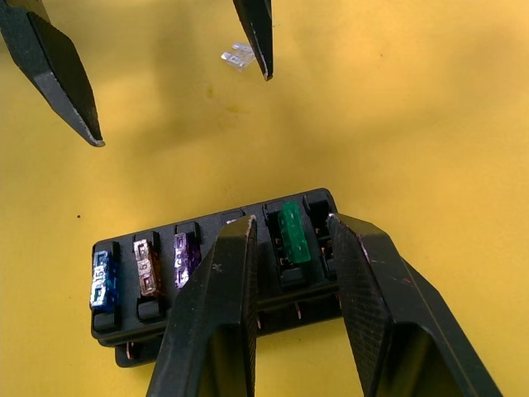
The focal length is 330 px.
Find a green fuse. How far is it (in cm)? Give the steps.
Position in the image: (293, 235)
Edge pixels: (285, 202), (300, 263)
Size in pixels = sqrt((300 - 285)**2 + (263 - 202)**2) = 63 px
True size ~ 2.2 cm
Depth = focal length * true size / size in pixels = 330 * 2.2 / 63 = 11.5 cm
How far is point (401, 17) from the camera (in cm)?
19.2
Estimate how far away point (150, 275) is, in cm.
11.2
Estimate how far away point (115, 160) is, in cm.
17.4
